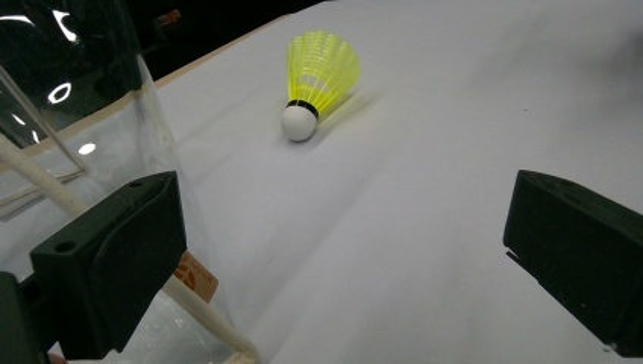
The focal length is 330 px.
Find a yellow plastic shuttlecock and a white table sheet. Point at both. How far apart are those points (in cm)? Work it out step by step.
Yellow plastic shuttlecock: at (325, 70), depth ≈ 25.3 cm
White table sheet: at (355, 216), depth ≈ 18.6 cm
Difference in the image plane ≈ 10.6 cm
Depth difference = 25.3 - 18.6 = 6.7 cm
Total distance = √(difference in the image plane² + depth difference²) = √(10.6² + 6.7²) = 12.5 cm
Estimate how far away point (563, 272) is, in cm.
6.2
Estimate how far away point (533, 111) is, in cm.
23.2
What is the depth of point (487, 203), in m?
0.176
